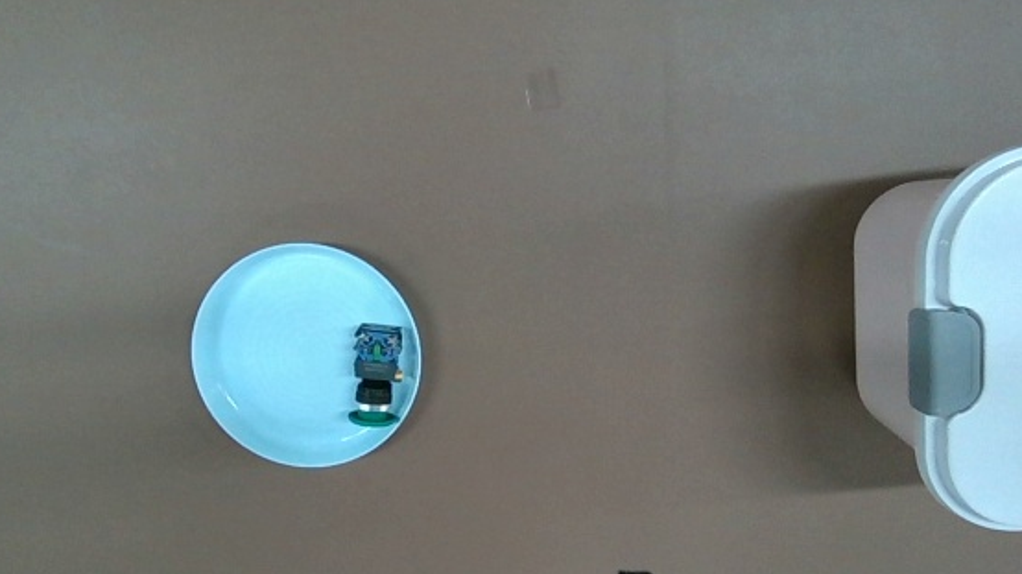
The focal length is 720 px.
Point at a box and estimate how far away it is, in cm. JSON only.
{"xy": [965, 366], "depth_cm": 41.1}
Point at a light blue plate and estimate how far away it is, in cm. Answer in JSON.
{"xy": [273, 366], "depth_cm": 58.2}
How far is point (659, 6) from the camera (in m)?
0.527
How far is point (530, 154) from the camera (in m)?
0.550
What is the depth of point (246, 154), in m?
0.556
